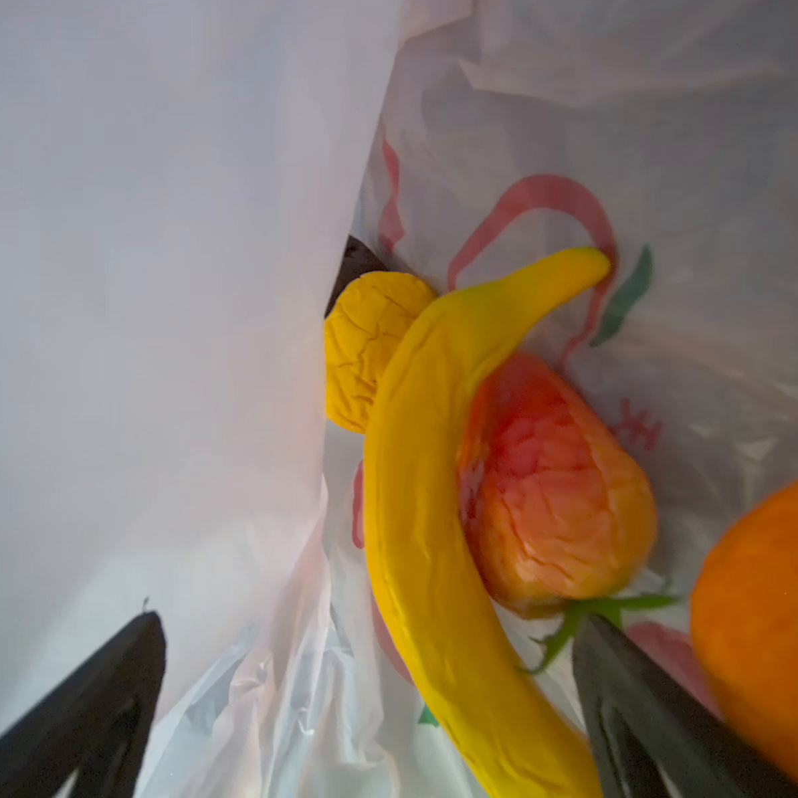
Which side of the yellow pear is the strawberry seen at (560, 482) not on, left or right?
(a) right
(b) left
b
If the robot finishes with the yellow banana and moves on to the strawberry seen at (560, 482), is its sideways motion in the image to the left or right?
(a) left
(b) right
b
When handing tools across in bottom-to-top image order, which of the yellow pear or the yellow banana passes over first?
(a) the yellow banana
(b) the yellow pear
a
